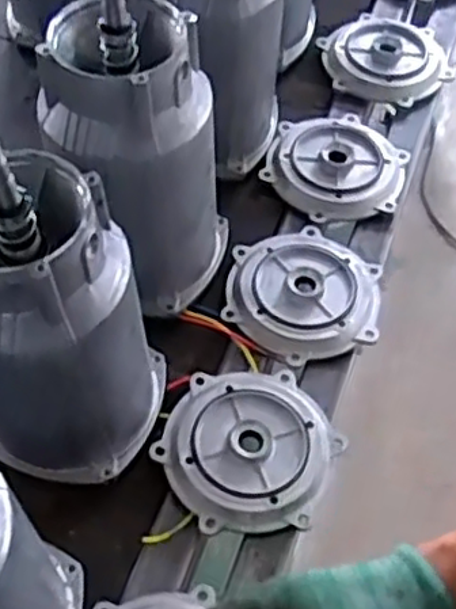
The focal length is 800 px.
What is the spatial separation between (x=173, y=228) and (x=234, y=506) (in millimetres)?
210

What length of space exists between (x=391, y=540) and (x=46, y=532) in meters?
0.885

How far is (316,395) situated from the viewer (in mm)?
622

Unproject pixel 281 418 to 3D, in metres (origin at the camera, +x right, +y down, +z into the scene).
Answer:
(0.040, 0.085, 0.590)

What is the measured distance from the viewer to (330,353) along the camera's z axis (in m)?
0.643

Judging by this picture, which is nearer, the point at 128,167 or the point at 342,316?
the point at 128,167

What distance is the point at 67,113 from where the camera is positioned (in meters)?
0.539

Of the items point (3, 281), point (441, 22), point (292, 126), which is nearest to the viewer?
point (3, 281)

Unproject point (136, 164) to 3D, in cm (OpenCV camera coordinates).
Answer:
(-6.1, -9.1, 54.0)

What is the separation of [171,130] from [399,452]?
104.2 centimetres

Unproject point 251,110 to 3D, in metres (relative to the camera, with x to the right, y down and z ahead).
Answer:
(0.021, -0.167, 0.720)

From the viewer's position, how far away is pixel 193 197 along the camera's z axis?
23.93 inches

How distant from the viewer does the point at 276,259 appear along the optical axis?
68.6cm

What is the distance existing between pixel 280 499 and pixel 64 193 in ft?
0.834

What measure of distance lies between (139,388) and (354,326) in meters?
0.194

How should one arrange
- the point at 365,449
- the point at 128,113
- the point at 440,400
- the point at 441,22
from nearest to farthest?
the point at 128,113, the point at 441,22, the point at 365,449, the point at 440,400

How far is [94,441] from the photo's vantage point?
55.2 cm

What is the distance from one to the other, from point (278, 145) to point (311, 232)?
0.107 meters

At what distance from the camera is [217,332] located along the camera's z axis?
2.120 feet

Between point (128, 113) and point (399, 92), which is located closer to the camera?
point (128, 113)

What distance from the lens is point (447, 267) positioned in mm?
1743

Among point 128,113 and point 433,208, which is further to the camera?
point 433,208

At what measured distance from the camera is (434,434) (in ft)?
4.915
